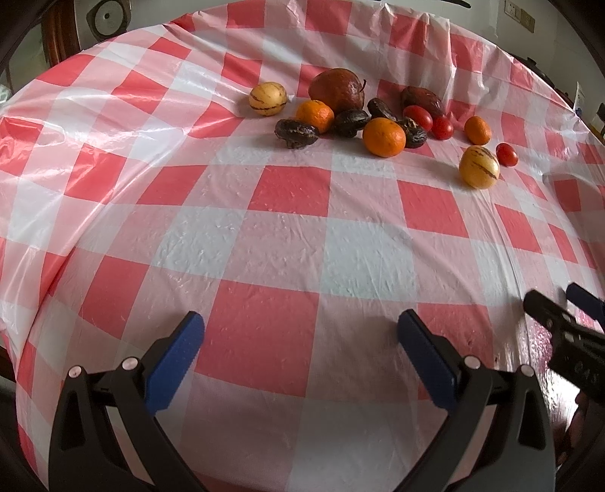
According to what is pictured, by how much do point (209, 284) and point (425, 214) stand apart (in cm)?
15.5

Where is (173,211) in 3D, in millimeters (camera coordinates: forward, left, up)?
(156, 98, 29)

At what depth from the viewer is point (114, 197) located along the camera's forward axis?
0.160 meters

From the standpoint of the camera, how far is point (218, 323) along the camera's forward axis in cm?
10.9

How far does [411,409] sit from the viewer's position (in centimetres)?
8.2

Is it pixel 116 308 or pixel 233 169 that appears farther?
pixel 233 169

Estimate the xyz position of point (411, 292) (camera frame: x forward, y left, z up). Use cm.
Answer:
(11.9, -6.1, -2.4)

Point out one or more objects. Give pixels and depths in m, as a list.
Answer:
- shrivelled apple [337, 89]: 0.177 m
- bench [287, 242]: 0.139 m

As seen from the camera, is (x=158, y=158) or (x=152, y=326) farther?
(x=158, y=158)

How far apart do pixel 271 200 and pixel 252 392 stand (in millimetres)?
122

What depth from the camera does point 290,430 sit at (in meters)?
0.080

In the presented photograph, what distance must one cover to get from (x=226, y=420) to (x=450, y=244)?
0.559 ft

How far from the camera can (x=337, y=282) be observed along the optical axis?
0.124 m

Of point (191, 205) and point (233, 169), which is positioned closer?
point (191, 205)

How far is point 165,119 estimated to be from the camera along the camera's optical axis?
0.180 meters

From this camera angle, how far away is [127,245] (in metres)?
0.138

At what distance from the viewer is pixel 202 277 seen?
12.5 centimetres

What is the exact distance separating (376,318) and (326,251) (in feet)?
0.157
